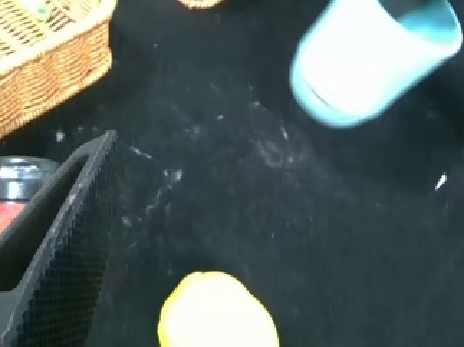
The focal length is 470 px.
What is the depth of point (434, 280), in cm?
36.1
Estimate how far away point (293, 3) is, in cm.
48.8
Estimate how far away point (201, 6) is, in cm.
44.4
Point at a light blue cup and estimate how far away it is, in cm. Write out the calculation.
Pixel: (369, 55)
Edges: (326, 8), (408, 86)
Apparent size = sqrt((408 - 326)^2 + (86 - 8)^2) = 113 px
Actual size ≈ 7.1 cm
Distance from the camera = focal length * actual size / apparent size = 470 * 7.1 / 113 = 29.5 cm
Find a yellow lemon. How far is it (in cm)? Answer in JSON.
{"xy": [216, 329], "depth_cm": 25.2}
